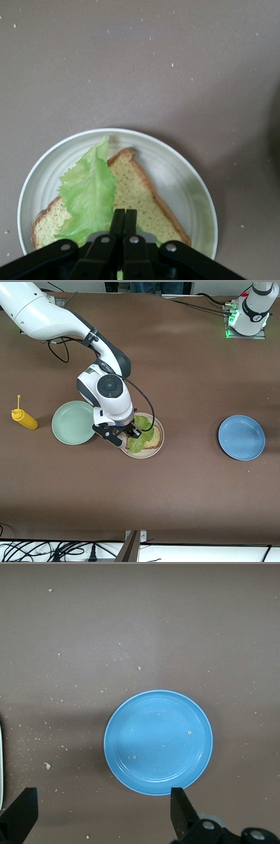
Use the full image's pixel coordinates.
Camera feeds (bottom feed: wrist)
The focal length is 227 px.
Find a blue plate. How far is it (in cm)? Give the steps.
Location: (158, 742)
Endpoints: (107, 762), (209, 722)
Apparent size = sqrt((209 - 107)**2 + (762 - 722)**2) = 110 px
Actual size ~ 19.9 cm
Depth = focal length * actual size / apparent size = 227 * 19.9 / 110 = 41.1 cm
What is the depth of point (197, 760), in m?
0.427
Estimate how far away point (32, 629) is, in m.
0.404
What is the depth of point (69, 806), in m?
0.445
